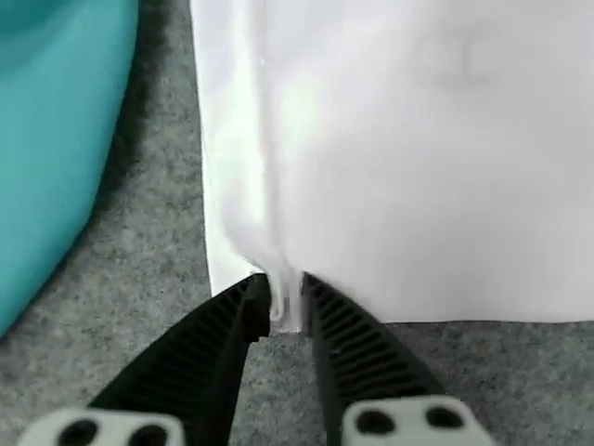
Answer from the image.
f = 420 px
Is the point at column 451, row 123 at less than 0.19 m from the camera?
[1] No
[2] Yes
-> 2
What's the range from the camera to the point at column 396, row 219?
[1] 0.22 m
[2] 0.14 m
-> 2
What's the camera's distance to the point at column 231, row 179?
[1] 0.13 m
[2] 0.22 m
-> 1
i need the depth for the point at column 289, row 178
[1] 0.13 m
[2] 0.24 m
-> 1
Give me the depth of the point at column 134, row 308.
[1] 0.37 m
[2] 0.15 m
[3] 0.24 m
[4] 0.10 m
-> 2
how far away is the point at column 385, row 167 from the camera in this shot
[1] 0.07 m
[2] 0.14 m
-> 2
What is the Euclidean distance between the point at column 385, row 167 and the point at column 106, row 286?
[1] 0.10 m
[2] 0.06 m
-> 1
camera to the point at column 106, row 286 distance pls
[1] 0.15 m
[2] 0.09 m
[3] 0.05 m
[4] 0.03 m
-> 1
